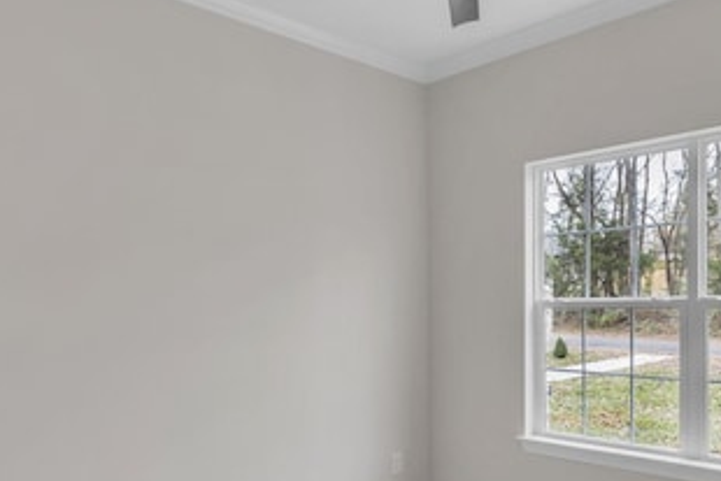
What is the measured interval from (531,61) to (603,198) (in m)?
0.82

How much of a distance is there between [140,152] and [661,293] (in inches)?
93.4

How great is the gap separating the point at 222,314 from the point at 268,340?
0.27 meters

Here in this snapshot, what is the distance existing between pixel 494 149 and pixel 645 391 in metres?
1.52

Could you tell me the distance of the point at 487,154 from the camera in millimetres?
3724

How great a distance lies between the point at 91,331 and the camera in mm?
2867

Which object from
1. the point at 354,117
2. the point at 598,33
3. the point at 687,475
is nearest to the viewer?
the point at 687,475

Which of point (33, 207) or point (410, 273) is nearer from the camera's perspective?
point (33, 207)

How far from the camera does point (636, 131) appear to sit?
3.00 meters

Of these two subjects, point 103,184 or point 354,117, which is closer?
point 103,184

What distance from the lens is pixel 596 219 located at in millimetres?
3273

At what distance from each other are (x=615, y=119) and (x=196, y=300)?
2.09m

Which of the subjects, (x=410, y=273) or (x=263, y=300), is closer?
(x=263, y=300)

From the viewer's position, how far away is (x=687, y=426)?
8.99 feet

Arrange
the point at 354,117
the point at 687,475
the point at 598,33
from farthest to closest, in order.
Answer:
the point at 354,117
the point at 598,33
the point at 687,475

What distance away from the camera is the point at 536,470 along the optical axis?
130 inches

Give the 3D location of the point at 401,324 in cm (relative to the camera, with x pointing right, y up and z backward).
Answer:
(25, -49, -387)

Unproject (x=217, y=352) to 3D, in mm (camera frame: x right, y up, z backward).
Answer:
(-624, -515, -3179)

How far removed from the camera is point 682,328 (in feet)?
9.27

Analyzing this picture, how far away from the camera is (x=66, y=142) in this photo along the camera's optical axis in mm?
2888

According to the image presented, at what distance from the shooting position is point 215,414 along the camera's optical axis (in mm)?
3151

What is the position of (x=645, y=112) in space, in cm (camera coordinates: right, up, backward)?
(131, 59, -296)

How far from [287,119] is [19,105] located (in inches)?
45.0
